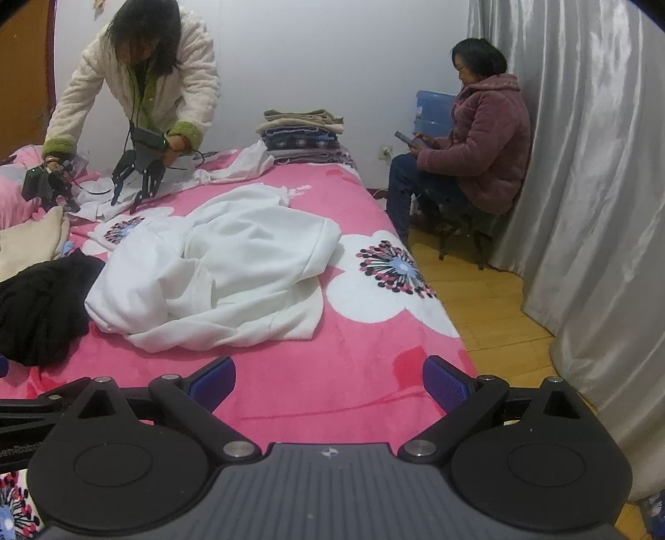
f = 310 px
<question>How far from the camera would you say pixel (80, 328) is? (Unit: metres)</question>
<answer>0.293</answer>
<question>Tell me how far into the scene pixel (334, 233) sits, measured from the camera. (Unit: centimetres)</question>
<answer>41.6</answer>
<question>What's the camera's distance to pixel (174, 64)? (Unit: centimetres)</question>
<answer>66.2</answer>
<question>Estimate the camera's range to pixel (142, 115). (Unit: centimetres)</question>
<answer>75.9</answer>
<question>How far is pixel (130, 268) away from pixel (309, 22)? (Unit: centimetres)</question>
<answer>161.0</answer>
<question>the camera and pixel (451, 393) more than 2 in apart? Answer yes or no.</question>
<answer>yes</answer>
